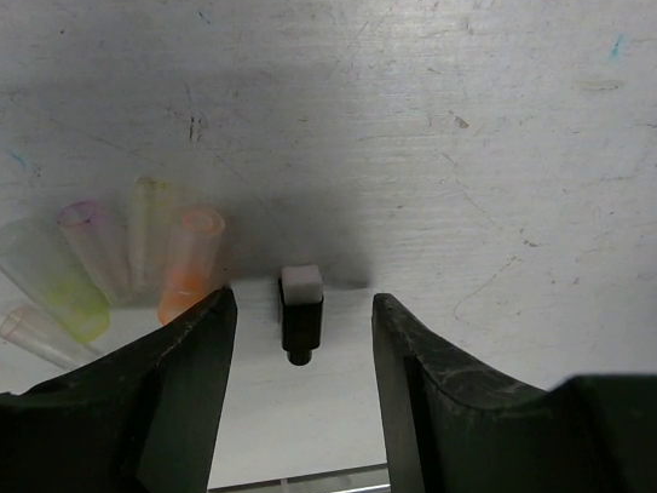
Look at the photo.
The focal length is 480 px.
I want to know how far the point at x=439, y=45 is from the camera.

roughly 10.8 centimetres

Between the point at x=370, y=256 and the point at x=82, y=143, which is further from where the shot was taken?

the point at x=370, y=256

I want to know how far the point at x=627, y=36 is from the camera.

roughly 11.4 centimetres

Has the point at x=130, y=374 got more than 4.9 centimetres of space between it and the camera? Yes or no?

yes

